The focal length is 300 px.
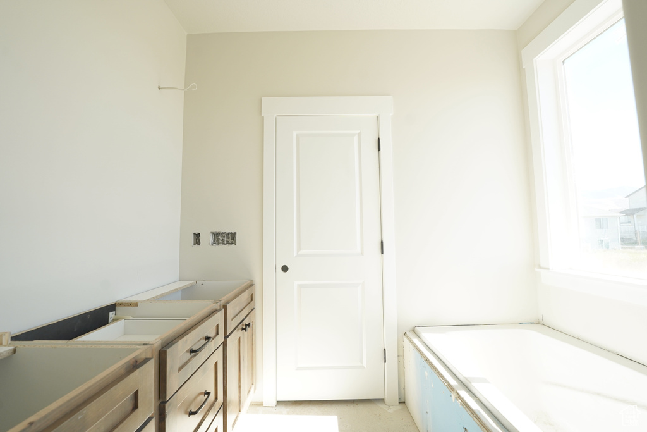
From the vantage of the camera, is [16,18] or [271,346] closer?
[16,18]

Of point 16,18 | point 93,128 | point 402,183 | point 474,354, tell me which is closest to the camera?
point 16,18

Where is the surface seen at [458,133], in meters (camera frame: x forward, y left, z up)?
(2.22, -1.01, 0.62)

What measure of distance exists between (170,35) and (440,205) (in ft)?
7.32

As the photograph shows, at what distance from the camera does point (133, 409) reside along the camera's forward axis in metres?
0.83

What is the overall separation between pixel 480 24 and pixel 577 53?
0.67m

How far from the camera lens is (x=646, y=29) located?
15.4 inches

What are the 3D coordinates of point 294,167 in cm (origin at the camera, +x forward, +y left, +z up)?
(217, 21, 35)

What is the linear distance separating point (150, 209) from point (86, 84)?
2.38 ft

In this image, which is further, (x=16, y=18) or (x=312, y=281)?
(x=312, y=281)

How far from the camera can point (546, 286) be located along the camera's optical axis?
2.07 metres

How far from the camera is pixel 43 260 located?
1.13 m

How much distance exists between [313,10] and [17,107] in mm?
1757

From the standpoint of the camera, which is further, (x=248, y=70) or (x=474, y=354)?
(x=248, y=70)

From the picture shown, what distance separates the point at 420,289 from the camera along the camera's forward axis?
7.04ft

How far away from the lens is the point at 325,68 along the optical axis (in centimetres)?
224

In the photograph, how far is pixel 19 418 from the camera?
2.58 ft

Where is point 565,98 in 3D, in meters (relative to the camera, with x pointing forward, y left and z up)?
(2.04, -1.66, 0.80)

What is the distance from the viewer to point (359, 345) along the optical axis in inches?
82.5

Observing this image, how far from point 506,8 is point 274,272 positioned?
96.5 inches

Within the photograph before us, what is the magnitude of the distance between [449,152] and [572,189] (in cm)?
82

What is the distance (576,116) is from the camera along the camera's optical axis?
6.40 feet

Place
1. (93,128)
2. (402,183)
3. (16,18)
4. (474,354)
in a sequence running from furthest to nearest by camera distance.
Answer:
(402,183) > (474,354) > (93,128) > (16,18)
